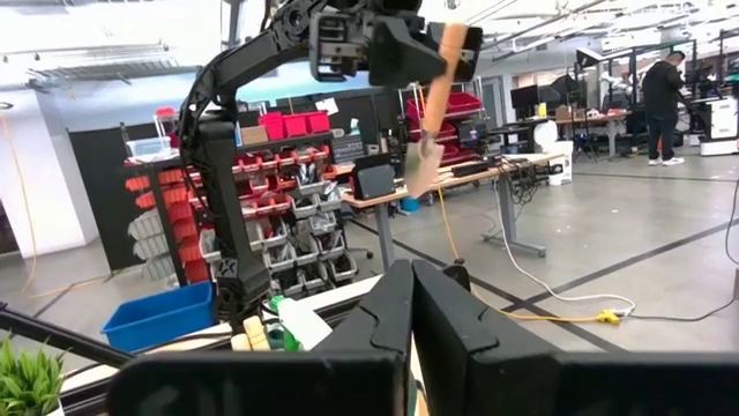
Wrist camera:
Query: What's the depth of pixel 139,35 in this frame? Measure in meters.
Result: 3.90
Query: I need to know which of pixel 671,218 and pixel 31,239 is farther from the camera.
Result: pixel 31,239
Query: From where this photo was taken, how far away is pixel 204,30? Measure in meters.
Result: 3.99
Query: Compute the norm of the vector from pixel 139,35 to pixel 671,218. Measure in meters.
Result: 5.48
